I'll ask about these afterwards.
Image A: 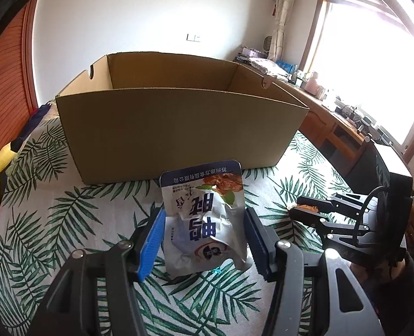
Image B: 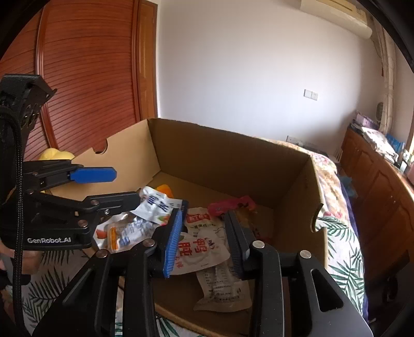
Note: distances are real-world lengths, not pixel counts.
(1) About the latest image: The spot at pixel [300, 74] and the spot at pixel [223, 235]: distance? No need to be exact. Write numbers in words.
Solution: one hundred eighty-one centimetres
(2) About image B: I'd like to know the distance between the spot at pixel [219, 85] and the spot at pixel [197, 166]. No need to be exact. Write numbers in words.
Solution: one hundred sixty-eight centimetres
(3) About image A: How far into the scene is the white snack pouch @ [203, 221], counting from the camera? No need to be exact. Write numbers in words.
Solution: ten centimetres
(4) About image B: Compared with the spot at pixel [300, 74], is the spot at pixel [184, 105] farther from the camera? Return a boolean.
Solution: true
